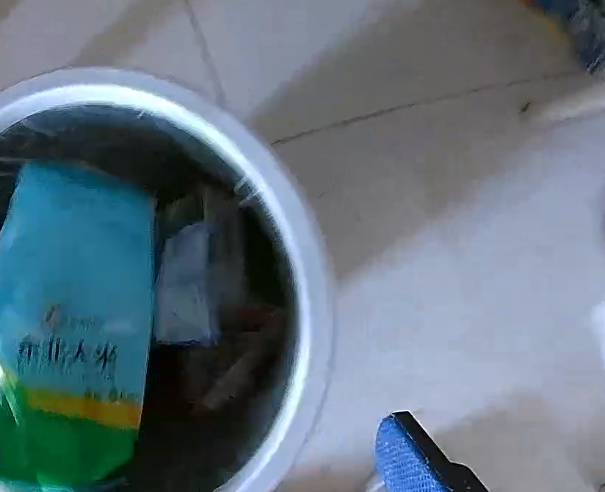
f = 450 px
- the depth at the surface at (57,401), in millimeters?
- 199 mm
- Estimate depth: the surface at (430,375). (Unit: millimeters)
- 461 mm
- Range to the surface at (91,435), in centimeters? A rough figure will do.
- 21 cm
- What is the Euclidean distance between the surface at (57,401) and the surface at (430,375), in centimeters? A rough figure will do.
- 38 cm
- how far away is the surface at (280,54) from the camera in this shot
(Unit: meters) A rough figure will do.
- 0.46 m
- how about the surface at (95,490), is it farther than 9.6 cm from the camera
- yes
